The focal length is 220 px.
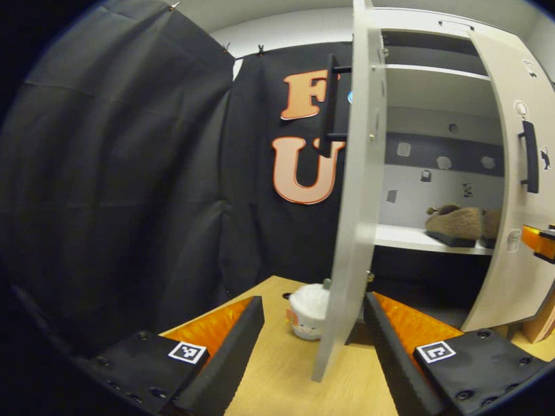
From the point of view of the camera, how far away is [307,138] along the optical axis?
39.32 inches

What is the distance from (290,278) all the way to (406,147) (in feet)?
3.071

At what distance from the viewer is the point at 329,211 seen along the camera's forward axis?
0.994m

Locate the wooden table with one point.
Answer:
(280, 393)

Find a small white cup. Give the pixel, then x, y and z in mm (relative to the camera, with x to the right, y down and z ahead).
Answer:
(308, 305), at (72, 296, 529)

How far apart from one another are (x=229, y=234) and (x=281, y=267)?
0.348m

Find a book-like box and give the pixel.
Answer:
(543, 315)

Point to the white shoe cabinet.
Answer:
(437,18)

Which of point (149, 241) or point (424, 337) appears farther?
point (149, 241)

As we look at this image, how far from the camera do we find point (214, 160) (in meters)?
1.061

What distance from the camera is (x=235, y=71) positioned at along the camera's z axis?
1142mm

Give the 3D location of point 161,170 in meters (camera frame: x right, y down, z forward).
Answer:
(-0.492, -0.170, 0.814)

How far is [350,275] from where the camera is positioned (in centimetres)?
20.0

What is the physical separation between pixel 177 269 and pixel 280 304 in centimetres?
49.8

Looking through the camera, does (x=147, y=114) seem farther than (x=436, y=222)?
Yes

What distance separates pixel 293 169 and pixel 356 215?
0.890m

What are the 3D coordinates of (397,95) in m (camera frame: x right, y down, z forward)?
(0.363, -0.404, 0.525)

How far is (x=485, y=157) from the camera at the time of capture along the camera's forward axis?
1.506ft

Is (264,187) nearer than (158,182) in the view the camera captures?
No

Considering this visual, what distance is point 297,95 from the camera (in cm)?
102.8

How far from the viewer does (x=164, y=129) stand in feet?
2.582
